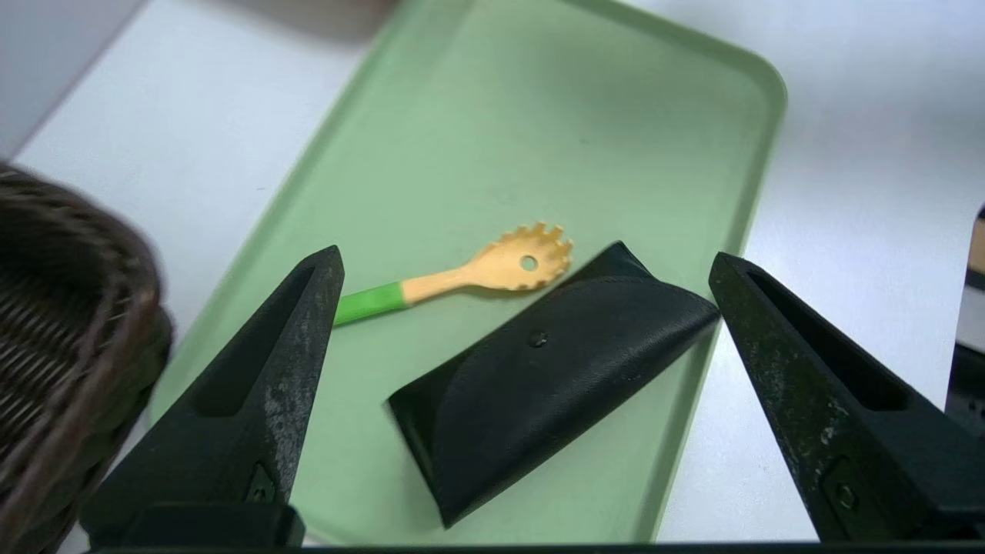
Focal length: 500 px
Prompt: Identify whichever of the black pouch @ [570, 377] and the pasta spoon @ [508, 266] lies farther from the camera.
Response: For the black pouch @ [570, 377] versus the pasta spoon @ [508, 266], the deeper object is the pasta spoon.

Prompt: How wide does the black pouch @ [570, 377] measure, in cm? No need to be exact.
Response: In reality, the black pouch @ [570, 377] is 7 cm wide.

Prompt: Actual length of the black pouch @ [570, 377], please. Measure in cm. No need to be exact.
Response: End to end, the black pouch @ [570, 377] spans about 16 cm.

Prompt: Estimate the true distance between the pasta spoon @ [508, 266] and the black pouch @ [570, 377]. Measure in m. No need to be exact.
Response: Between the pasta spoon @ [508, 266] and the black pouch @ [570, 377], the distance is 0.08 m.

